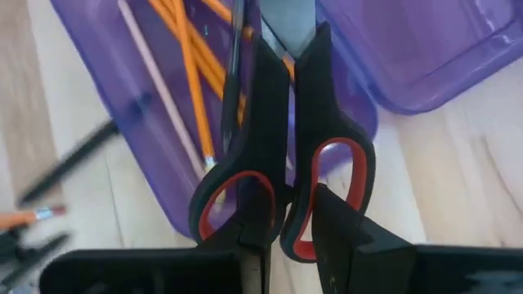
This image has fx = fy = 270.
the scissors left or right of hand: left
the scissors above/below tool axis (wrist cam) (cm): up 2.0
